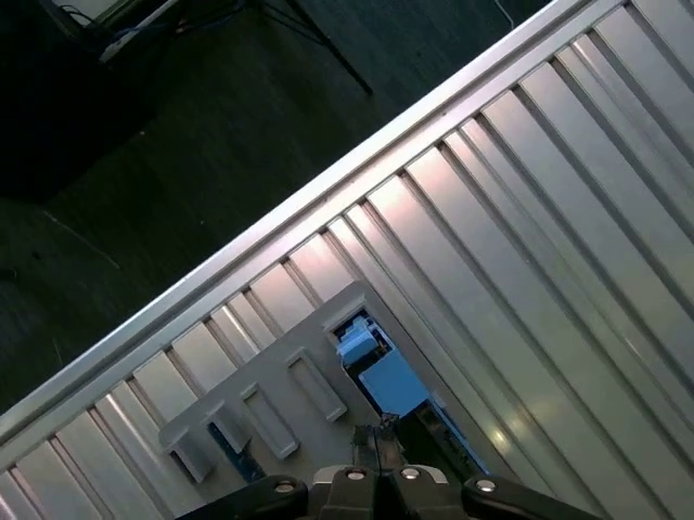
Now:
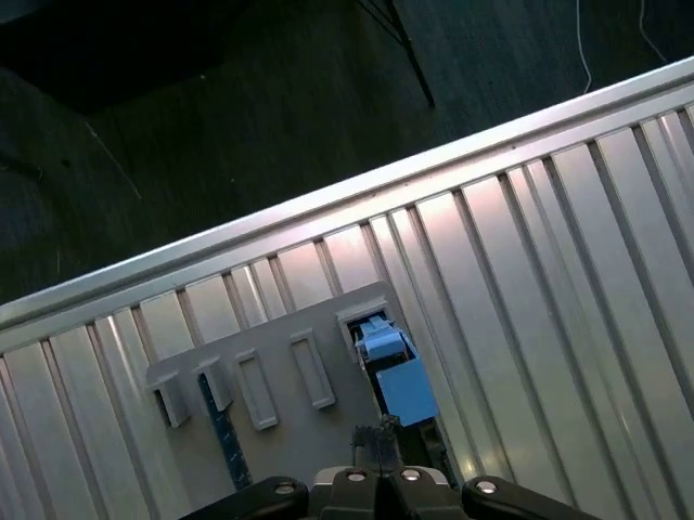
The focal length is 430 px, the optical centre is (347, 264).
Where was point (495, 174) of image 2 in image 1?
[433, 145]
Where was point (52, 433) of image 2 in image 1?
out of view
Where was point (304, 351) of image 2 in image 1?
[302, 370]
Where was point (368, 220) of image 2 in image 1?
[326, 226]
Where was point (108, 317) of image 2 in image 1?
[107, 396]
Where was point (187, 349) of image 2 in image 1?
[191, 403]
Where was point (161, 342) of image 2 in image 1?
[164, 404]
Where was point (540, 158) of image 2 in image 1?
[472, 117]
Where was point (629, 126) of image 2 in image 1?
[546, 60]
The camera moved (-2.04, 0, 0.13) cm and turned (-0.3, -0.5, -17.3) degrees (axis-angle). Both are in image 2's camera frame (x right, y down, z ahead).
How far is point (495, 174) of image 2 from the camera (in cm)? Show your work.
Same point in image 1: (433, 145)
Lens distortion: small
Without the rotation = (433, 145) rotated by (0.3, 0.5, 17.3) degrees = (469, 174)
Parallax in x = 469 - 495 = -26 px
Pixels from centre = 469 - 347 = 122 px
Depth = (focal length * move right - pixels from centre * move ahead) / parallax = (430 * (-2.04) - 122 * 0.13) / (-26) = (-877.2 - 15.86) / (-26) = -893.06 / (-26) = 34.3 cm
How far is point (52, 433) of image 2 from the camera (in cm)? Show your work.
Same point in image 1: out of view, so can't triangulate
Depth by eye ≈ 33.9 cm
